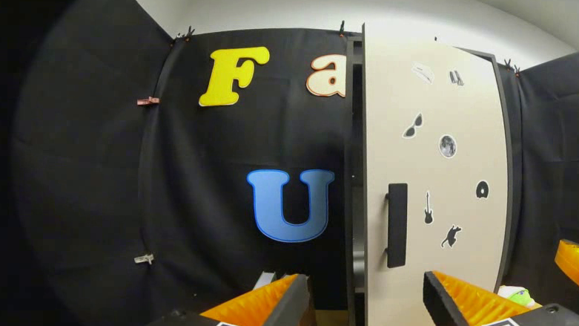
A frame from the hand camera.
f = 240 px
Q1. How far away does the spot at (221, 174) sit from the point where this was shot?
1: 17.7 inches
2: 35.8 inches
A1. 2

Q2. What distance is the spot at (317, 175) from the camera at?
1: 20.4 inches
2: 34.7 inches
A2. 2

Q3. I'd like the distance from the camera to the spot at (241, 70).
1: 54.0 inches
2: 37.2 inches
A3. 2

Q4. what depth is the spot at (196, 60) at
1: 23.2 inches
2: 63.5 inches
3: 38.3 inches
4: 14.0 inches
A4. 3

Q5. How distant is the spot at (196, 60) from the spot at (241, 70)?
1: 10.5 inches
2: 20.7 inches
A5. 1

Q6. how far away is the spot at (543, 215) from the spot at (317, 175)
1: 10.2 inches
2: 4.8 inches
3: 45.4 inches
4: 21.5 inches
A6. 3

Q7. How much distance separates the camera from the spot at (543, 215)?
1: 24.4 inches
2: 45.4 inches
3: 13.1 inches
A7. 1

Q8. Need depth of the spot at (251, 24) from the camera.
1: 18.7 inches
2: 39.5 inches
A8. 2

